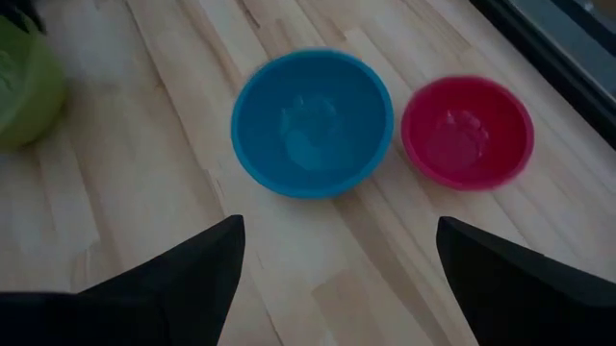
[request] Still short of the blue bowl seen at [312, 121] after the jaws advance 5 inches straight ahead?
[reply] yes
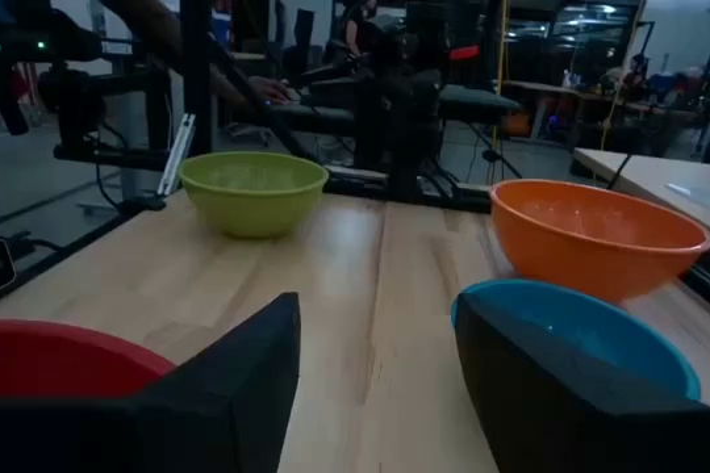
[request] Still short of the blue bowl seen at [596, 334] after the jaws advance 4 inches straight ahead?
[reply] yes
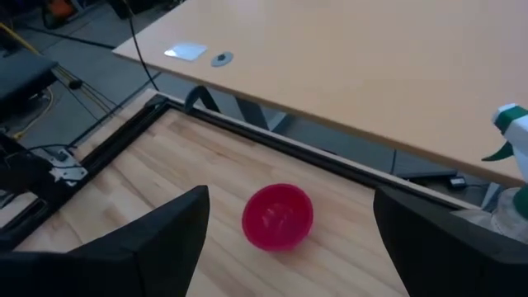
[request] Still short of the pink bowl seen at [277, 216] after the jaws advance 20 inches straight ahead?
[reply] no
